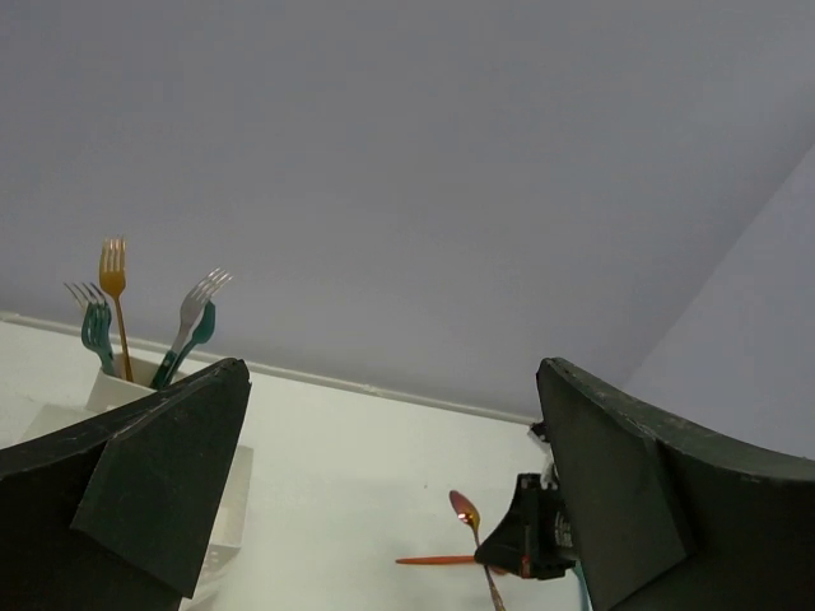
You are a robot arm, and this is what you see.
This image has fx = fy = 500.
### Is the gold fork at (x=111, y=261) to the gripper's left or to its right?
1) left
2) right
1)

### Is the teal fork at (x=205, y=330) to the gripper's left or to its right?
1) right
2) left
2)

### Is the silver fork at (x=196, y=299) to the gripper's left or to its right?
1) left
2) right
1)

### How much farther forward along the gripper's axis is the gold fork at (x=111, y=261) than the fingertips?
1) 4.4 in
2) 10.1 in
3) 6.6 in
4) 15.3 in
2)

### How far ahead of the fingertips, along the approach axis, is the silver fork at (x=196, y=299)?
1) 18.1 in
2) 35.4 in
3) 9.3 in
3)

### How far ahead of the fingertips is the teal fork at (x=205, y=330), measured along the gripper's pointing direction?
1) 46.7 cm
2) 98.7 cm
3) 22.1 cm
3)

